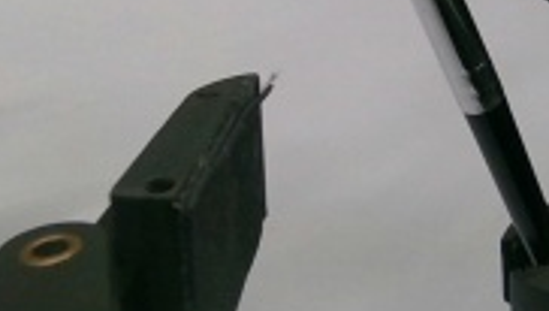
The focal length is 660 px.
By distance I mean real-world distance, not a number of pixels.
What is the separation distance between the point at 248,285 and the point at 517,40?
0.27 metres

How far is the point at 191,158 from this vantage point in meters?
0.08

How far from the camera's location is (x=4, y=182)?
0.845 ft

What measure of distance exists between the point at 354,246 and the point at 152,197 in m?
0.21

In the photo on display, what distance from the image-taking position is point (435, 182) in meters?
0.30

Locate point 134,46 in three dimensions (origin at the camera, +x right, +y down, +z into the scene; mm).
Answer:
(-67, -53, 326)

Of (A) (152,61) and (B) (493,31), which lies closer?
(A) (152,61)

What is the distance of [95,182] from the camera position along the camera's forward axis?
0.27 metres

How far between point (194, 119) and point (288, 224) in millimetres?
187

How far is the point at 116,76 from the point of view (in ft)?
1.01

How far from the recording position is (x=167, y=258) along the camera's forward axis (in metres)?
0.07

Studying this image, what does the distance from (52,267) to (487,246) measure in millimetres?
247

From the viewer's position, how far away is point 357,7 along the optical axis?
398 mm

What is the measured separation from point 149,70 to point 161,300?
0.26 m

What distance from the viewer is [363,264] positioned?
0.869 ft

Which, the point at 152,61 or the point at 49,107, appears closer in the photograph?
the point at 49,107

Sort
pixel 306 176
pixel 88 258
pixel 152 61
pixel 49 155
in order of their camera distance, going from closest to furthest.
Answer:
pixel 88 258 → pixel 49 155 → pixel 306 176 → pixel 152 61

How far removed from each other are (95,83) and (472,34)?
23.7 centimetres

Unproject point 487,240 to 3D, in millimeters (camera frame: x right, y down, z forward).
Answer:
(95, 38, 286)

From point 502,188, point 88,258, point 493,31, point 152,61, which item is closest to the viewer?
point 88,258

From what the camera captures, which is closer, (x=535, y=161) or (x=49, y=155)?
(x=49, y=155)

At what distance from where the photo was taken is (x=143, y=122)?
293mm

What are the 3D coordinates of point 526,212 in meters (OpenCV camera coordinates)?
(0.046, 0.011, 0.117)
